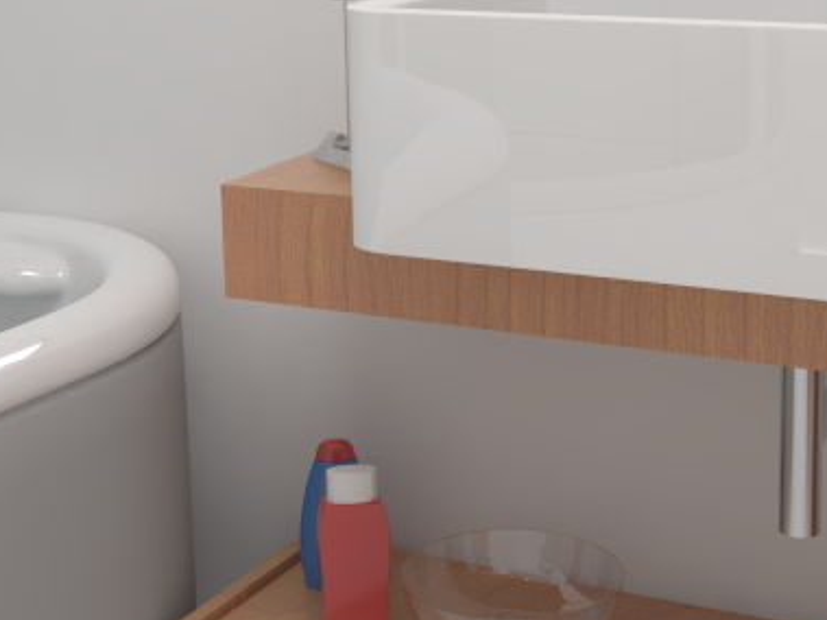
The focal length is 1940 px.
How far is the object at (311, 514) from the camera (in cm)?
231.3
